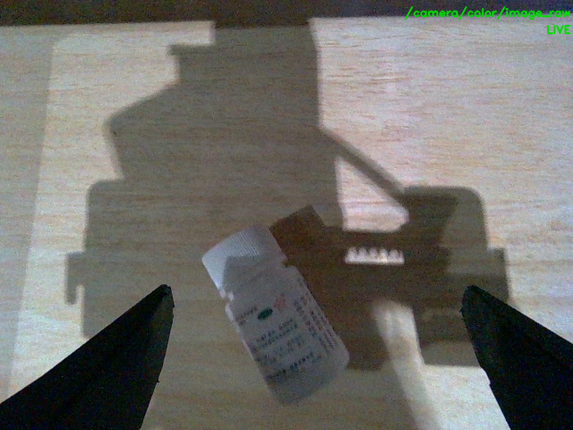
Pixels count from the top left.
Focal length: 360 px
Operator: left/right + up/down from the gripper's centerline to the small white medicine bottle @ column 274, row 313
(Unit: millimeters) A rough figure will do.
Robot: 12 mm to the left, 8 mm down.
